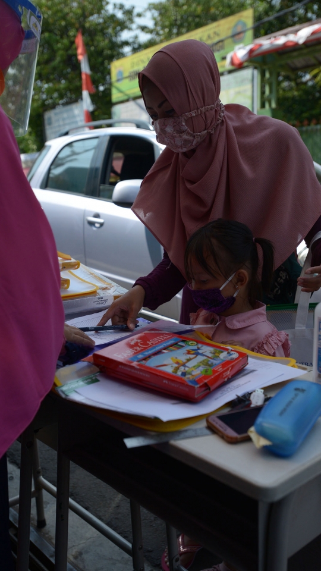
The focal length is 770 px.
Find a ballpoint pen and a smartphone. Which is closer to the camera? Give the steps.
Ballpoint pen: at (106, 328), depth ≈ 150.4 cm
Smartphone: at (234, 423), depth ≈ 103.4 cm
Depths: 103.4 < 150.4
Answer: smartphone
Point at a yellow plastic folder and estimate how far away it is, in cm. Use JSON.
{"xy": [179, 422], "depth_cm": 104.7}
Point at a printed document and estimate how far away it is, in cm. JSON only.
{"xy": [174, 405], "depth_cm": 107.5}
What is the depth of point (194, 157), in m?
1.70
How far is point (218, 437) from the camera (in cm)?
102.1
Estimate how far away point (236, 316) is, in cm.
153.8
